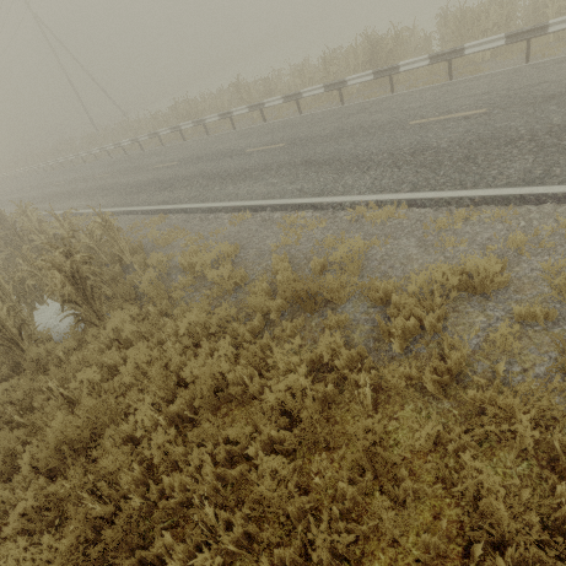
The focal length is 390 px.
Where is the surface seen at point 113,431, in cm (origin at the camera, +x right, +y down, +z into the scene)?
(-223, 195, 492)

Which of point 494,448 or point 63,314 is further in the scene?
point 63,314

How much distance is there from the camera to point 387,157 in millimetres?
9199

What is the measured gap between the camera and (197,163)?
50.0 feet

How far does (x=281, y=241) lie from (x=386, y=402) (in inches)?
169

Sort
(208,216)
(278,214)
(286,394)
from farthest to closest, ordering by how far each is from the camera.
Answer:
(208,216) > (278,214) > (286,394)

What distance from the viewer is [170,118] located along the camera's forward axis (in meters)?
24.0

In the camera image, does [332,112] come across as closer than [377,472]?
No

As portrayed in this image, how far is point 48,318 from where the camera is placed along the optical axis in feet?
32.0

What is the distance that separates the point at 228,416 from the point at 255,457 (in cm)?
91

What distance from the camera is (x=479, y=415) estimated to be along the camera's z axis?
3.96m

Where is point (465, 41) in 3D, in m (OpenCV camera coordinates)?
(6.12, -8.11, 14.15)

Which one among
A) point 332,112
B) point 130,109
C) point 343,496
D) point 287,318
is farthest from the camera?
point 130,109

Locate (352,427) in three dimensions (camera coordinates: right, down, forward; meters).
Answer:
(0.71, 1.49, 3.99)

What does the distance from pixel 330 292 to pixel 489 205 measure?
3.10 meters

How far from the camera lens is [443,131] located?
9209mm

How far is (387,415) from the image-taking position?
4312 mm

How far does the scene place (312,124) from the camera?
1398cm

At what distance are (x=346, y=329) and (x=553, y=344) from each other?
2269 millimetres

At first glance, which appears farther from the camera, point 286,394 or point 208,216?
point 208,216
